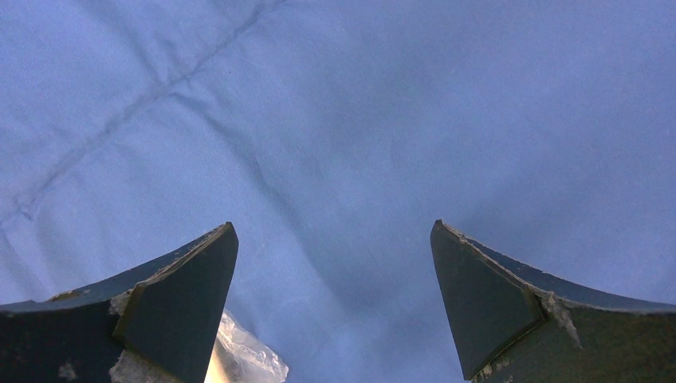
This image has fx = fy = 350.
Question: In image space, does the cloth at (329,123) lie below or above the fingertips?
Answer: The cloth at (329,123) appears above the fingertips in the shot.

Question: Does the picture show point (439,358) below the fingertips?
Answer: Yes.

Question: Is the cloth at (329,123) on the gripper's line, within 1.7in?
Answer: yes

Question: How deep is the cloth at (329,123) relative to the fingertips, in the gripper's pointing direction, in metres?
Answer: 0.095m more.

